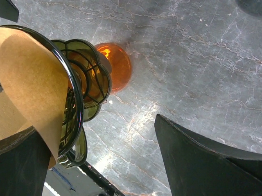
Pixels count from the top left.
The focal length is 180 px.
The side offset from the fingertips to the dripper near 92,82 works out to 0.013 metres to the left.
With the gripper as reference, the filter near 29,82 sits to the left.
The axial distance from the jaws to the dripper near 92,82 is 0.049 metres.
